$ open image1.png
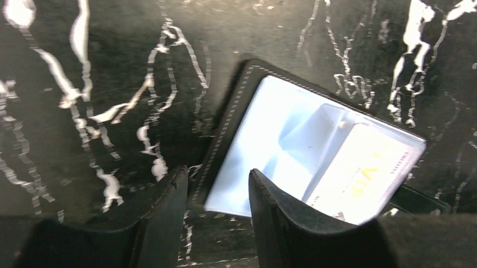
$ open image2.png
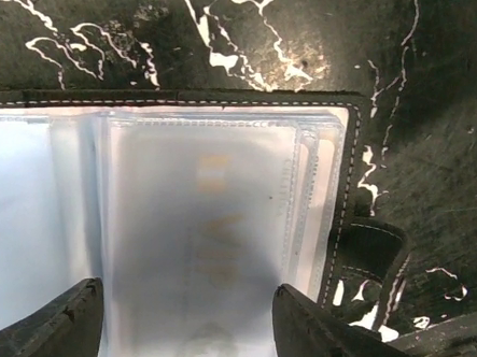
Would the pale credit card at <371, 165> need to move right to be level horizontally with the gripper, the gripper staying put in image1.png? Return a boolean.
false
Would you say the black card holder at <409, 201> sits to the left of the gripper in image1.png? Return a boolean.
false
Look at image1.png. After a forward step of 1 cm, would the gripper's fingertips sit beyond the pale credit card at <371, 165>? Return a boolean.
false
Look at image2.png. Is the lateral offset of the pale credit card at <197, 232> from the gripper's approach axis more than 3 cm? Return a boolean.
false
